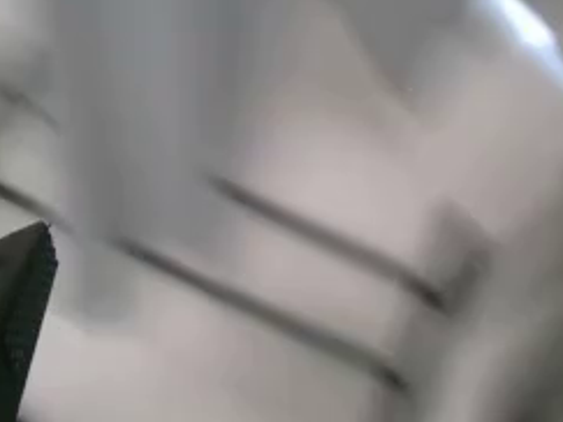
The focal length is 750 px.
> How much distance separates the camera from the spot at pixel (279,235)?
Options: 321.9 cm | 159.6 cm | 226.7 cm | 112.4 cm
112.4 cm
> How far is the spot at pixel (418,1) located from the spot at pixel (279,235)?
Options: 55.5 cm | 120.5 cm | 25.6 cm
55.5 cm
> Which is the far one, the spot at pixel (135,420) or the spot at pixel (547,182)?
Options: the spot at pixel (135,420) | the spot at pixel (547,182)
the spot at pixel (547,182)
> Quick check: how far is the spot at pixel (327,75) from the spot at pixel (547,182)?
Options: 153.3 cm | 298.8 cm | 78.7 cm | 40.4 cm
40.4 cm
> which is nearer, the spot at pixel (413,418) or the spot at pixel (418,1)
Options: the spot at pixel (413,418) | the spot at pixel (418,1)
the spot at pixel (413,418)
